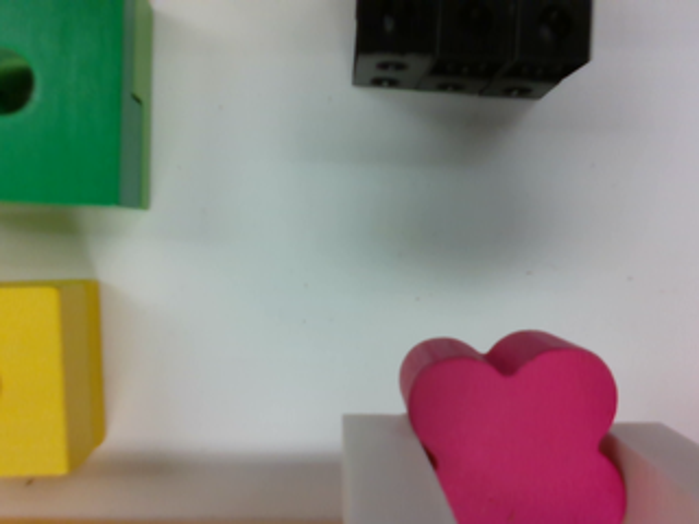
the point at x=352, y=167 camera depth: 204 mm
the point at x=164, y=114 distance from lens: 201 mm
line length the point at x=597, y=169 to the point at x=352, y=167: 75 mm
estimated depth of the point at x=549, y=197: 207 mm
